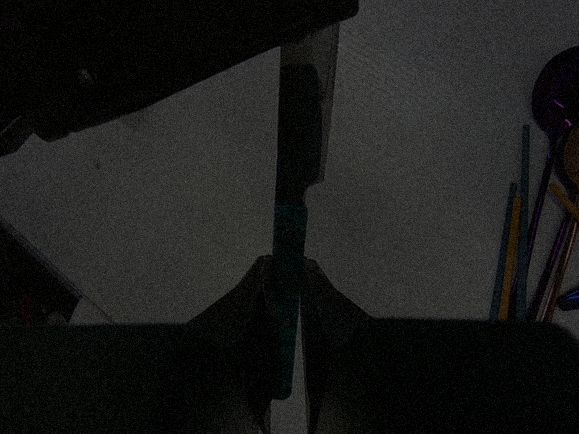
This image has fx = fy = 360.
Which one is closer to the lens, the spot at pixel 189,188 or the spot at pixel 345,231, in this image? the spot at pixel 345,231
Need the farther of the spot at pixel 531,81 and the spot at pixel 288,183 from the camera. the spot at pixel 531,81
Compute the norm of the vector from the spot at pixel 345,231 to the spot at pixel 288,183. 7.1 inches
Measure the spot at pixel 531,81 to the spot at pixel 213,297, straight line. 12.4 inches
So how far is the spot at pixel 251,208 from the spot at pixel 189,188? 2.7 inches
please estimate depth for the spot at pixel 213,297 13.6 inches
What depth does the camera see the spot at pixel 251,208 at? 12.9 inches
